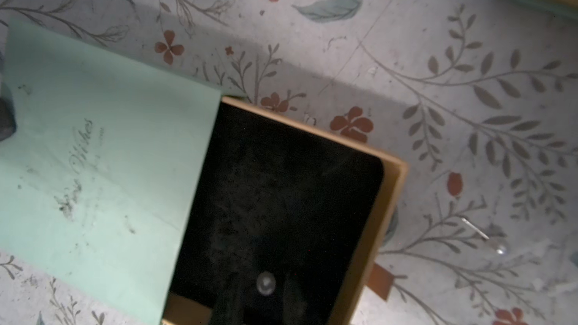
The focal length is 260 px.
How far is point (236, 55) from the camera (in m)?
0.119
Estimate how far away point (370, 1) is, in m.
0.107
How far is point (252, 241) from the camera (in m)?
0.107
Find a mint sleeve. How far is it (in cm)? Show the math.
Pixel: (97, 171)
Opposite edges: (57, 277), (117, 54)
Apparent span = sqrt((117 - 57)**2 + (277 - 54)**2) = 231 px
Physical span ~ 8.9 cm
Depth = focal length * physical span / apparent span = 260 * 8.9 / 231 = 10.0 cm
